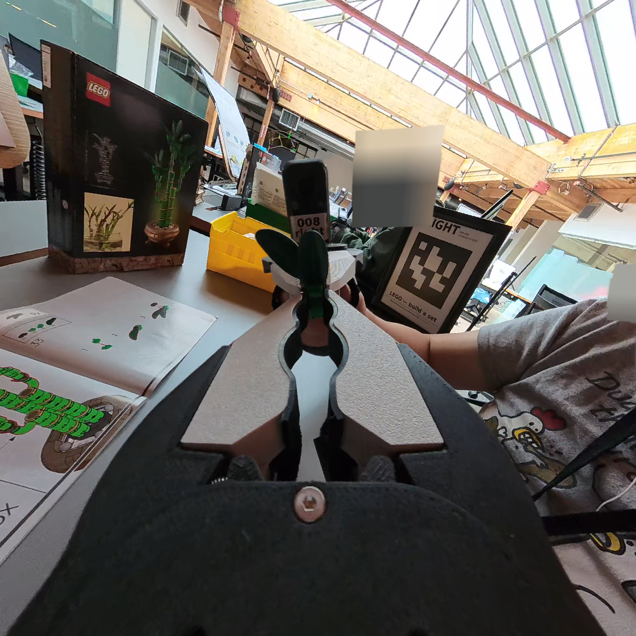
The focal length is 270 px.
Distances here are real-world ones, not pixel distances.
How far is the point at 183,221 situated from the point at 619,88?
7.478 metres

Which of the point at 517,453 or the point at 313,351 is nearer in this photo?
the point at 313,351

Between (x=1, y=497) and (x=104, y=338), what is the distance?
0.172 metres

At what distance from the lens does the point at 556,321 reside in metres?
0.371

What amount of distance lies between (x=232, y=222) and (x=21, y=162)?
16.28 inches

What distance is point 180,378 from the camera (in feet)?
1.022

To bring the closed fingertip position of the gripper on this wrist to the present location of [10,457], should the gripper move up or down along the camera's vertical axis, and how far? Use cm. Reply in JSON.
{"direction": "down", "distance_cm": 11.3}

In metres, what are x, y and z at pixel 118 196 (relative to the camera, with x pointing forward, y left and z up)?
(0.388, 0.290, 0.177)

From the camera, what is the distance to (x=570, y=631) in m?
0.039

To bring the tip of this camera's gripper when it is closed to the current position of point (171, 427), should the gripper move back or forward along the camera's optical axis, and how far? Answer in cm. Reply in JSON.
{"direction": "back", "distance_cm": 8.5}

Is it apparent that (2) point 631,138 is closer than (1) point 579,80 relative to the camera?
Yes

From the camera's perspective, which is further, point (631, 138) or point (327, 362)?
point (631, 138)

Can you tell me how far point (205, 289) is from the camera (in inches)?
19.98

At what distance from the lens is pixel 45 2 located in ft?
11.244

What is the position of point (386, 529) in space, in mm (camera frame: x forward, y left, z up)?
(47, -12, -37)

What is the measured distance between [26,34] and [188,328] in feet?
18.912

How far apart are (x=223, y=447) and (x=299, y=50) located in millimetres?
6962

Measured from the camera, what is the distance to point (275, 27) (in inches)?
189.74

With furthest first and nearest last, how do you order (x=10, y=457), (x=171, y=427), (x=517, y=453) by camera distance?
(x=517, y=453) > (x=10, y=457) > (x=171, y=427)

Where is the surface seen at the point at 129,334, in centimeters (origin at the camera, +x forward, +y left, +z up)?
(33.5, 23.6, -2.0)

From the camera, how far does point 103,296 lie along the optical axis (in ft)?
1.236

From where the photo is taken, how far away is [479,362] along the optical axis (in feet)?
1.371

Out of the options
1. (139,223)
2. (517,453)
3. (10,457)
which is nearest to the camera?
(10,457)

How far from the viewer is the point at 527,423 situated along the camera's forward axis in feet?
1.083

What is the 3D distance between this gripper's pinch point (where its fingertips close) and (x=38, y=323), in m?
0.328

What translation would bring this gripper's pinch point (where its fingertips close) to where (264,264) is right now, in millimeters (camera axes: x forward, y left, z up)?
(69, 44, 30)

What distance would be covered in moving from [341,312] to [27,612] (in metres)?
0.103
